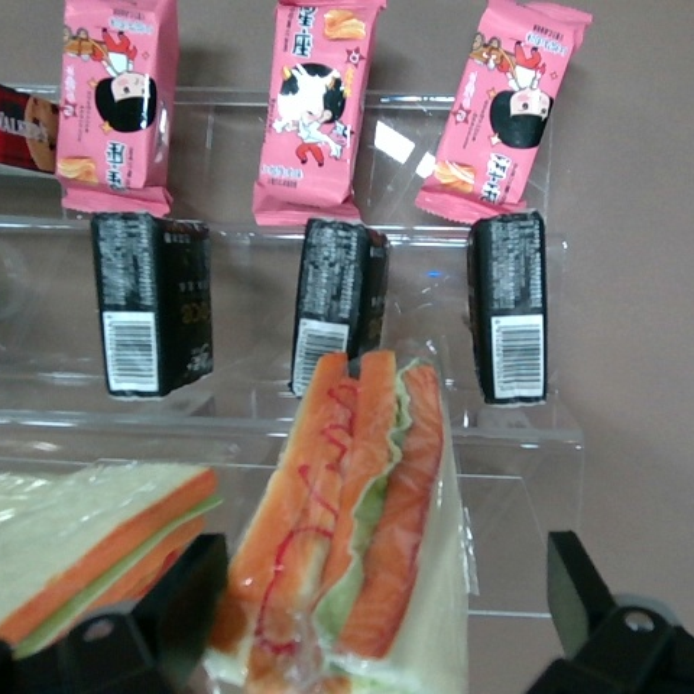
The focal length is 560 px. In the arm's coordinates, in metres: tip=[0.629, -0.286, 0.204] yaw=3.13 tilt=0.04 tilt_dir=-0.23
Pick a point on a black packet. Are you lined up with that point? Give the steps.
Black packet: pixel (151, 260)
Going straight down, the gripper lands at: (393, 539)
Offset right in the image ≈ -0.100 m
Offset up in the image ≈ 0.082 m
Image right, in the arm's axes = (cos(yaw), sin(yaw)) = (cos(3.13), sin(3.13)) = (-1.000, 0.012)
Image up, in the arm's axes = (-sin(yaw), cos(yaw)) = (-0.012, -1.000)
Move = offset right × image right + offset up × image up = -0.100 × (-1.000, 0.012) + 0.082 × (-0.012, -1.000) = (0.099, -0.083) m
Goal = tip + move = (0.629, -0.286) + (0.099, -0.083) = (0.728, -0.369) m
Distance to move = √(0.099² + (-0.083)²) = 0.129 m
Lined up (within 0.02 m)? 0.129 ≥ 0.02, so no
